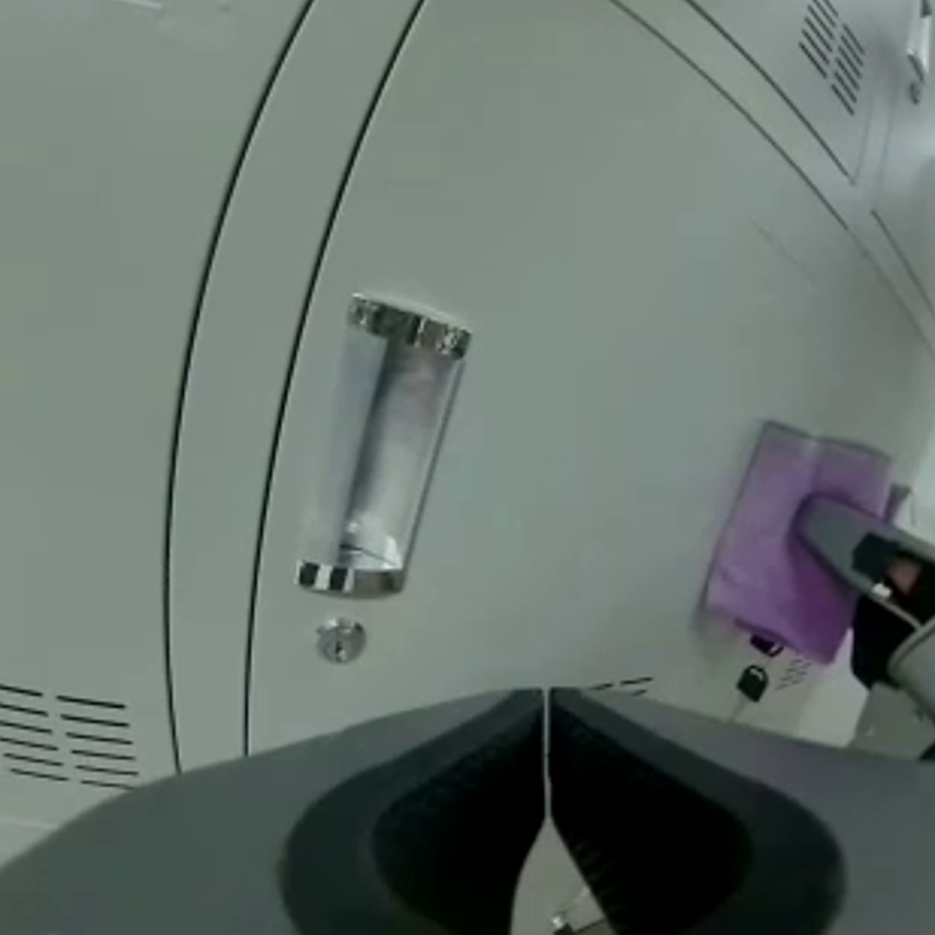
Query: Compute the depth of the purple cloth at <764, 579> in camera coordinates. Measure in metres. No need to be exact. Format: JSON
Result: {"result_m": 0.24}
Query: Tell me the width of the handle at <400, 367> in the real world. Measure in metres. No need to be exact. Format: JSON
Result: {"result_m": 0.04}
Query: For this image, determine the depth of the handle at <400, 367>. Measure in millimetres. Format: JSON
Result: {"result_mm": 147}
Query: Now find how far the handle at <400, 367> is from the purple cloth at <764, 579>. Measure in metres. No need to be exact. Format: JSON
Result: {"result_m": 0.23}
